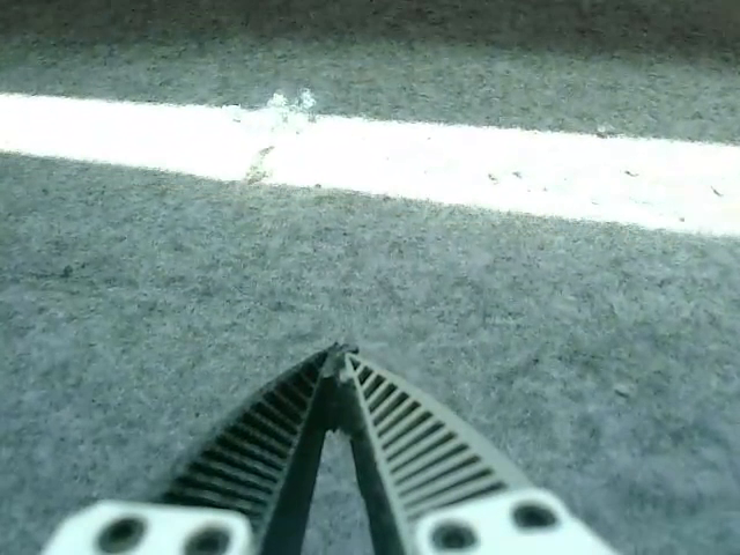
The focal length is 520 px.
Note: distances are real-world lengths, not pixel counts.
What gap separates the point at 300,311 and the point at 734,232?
0.686 ft

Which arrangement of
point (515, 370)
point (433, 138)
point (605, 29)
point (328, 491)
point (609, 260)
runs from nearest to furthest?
point (328, 491)
point (515, 370)
point (609, 260)
point (433, 138)
point (605, 29)

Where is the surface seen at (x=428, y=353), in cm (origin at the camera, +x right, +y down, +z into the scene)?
(2.3, 3.0, 20.7)

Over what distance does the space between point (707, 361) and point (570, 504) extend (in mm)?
87

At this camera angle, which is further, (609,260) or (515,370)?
(609,260)

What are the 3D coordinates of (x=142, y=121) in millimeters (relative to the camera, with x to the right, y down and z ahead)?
(-123, -84, 282)

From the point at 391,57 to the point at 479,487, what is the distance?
296mm

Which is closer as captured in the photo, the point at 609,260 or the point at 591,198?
the point at 609,260

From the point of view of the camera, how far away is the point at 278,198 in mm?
253

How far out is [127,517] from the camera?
0.244ft

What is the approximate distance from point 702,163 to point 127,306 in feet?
0.959

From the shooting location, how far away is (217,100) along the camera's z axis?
296 millimetres

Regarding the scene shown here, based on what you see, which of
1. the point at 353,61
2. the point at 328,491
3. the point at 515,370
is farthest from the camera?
the point at 353,61

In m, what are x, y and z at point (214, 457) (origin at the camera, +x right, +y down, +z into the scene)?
(-0.027, 0.032, 0.092)

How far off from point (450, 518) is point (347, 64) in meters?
0.297

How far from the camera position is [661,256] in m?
0.240

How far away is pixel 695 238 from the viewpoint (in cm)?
24.7

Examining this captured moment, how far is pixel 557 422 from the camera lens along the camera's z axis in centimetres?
19.3

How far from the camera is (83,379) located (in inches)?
7.74

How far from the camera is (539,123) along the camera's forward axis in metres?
0.292

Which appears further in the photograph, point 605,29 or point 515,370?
point 605,29

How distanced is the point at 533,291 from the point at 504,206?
5.0 centimetres

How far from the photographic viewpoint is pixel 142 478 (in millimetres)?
177
